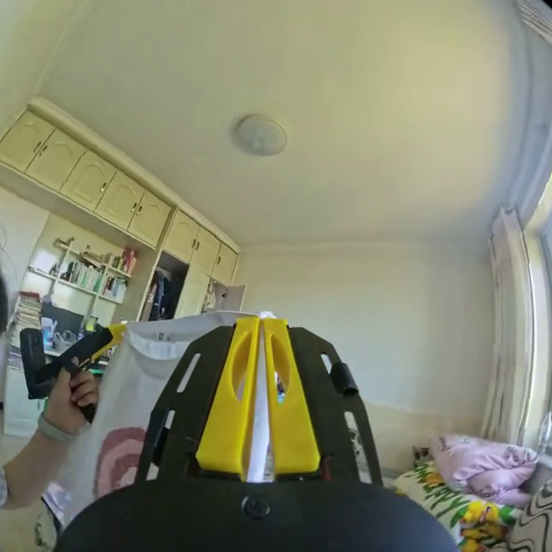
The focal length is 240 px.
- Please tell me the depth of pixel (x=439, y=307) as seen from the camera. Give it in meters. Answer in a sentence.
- As far as I can tell, pixel (x=439, y=307) is 2.23 m from the camera.
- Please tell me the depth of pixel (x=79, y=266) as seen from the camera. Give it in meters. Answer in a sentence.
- As far as I can tell, pixel (x=79, y=266) is 2.21 m from the camera.
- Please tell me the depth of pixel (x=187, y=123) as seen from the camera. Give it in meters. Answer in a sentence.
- As far as I can tell, pixel (x=187, y=123) is 1.78 m from the camera.
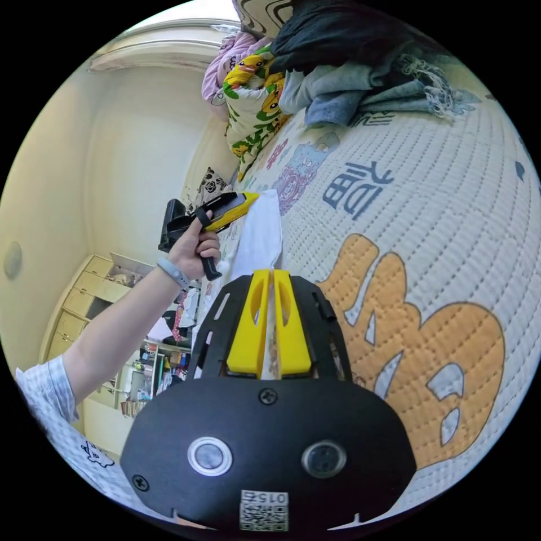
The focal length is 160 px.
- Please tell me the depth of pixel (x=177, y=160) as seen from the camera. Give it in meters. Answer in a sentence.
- As far as I can tell, pixel (x=177, y=160) is 1.50 m from the camera.
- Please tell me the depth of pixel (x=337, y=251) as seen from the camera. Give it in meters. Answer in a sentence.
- As far as I can tell, pixel (x=337, y=251) is 0.16 m from the camera.
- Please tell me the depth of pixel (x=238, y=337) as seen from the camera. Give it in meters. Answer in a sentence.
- As far as I can tell, pixel (x=238, y=337) is 0.07 m from the camera.
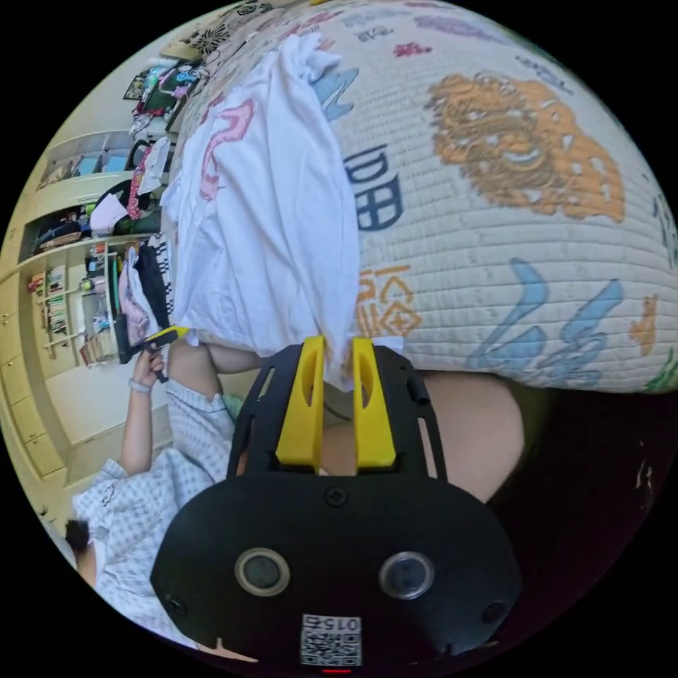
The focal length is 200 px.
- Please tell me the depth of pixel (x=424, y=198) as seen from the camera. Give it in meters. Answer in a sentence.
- As far as I can tell, pixel (x=424, y=198) is 0.13 m from the camera.
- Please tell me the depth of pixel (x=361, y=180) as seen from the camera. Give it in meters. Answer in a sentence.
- As far as I can tell, pixel (x=361, y=180) is 0.15 m from the camera.
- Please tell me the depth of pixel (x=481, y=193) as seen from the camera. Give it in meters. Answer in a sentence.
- As far as I can tell, pixel (x=481, y=193) is 0.10 m from the camera.
